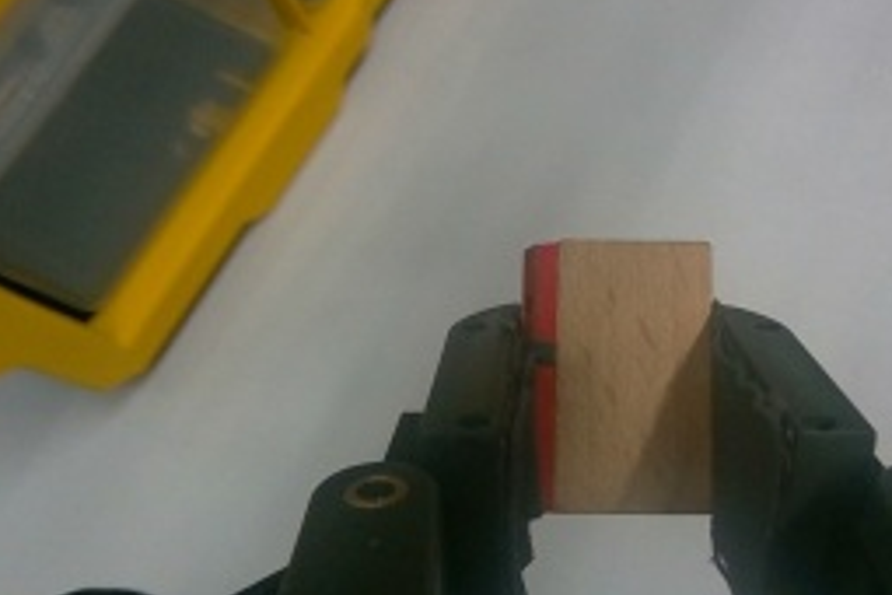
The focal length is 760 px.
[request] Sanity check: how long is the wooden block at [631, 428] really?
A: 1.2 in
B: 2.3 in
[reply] A
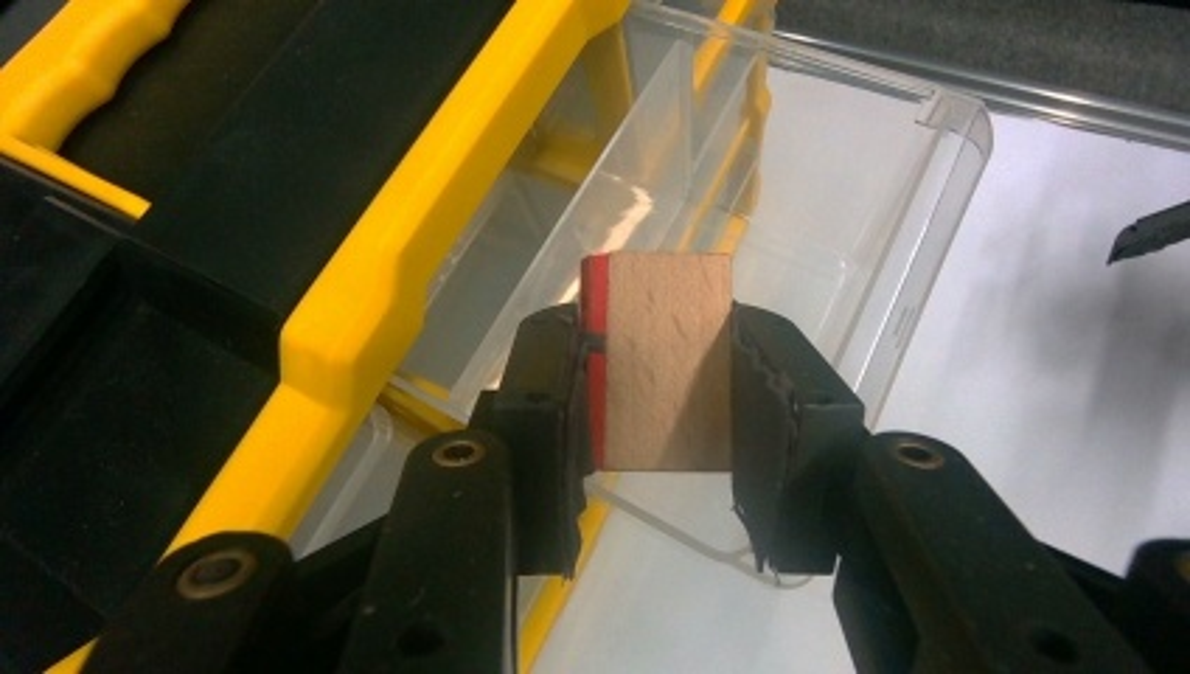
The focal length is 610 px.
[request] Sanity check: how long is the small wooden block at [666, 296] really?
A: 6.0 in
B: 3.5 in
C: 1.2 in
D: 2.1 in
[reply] C
